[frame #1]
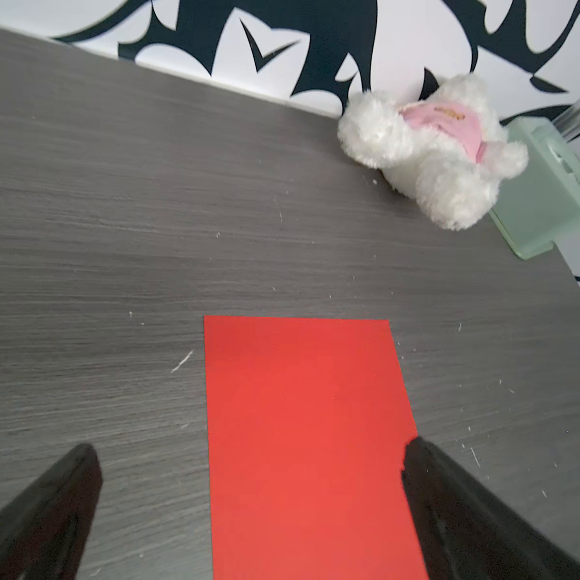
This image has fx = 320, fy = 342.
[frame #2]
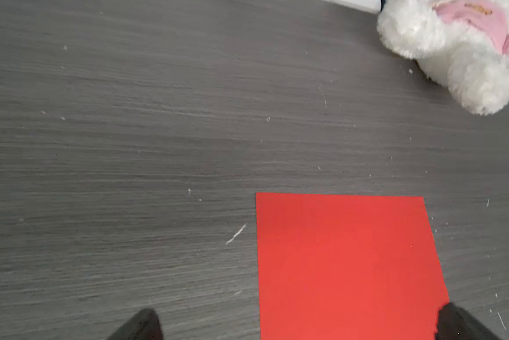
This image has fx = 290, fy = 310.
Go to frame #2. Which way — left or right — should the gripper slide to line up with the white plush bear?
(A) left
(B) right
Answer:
B
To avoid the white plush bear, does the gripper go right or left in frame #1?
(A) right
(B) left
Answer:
B
